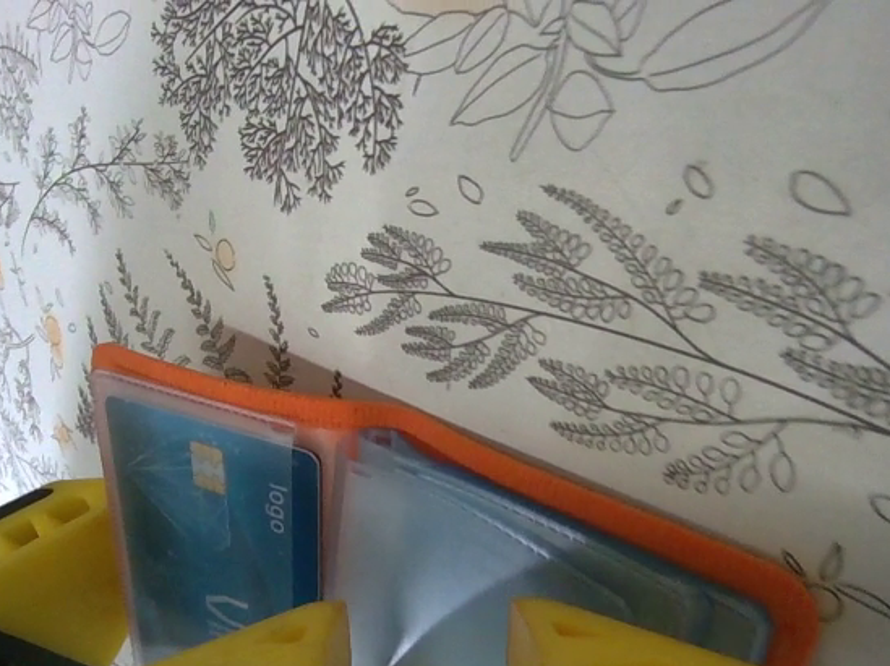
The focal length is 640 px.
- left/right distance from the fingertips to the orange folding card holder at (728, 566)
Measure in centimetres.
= right by 4.0
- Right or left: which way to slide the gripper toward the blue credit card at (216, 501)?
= left
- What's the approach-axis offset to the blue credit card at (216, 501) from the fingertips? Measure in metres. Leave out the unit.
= 0.040
